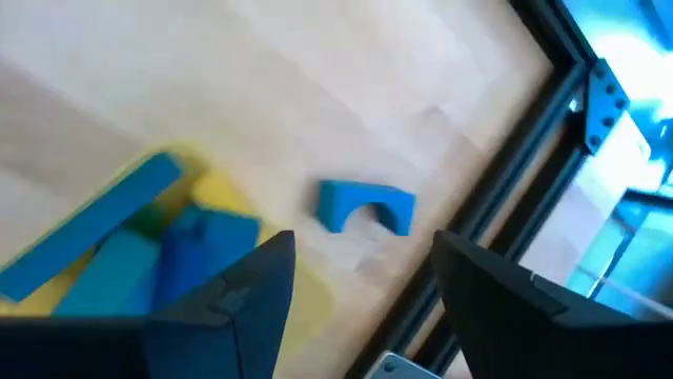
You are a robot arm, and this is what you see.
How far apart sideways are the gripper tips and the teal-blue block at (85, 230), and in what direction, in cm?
Left by 12.1 centimeters
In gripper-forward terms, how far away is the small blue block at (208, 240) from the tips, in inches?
2.5 inches
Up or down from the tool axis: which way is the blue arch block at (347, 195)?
Down
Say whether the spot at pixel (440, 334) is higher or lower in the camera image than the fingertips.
Lower
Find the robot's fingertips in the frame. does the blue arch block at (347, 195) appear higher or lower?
Higher
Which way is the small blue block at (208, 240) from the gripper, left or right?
Left
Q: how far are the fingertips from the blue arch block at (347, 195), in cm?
12.2 centimeters
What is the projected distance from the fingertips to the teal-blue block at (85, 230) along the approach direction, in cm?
3.7 centimeters
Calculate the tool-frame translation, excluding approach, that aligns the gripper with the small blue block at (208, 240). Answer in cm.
Left by 7.8 centimeters, down by 3.4 centimeters
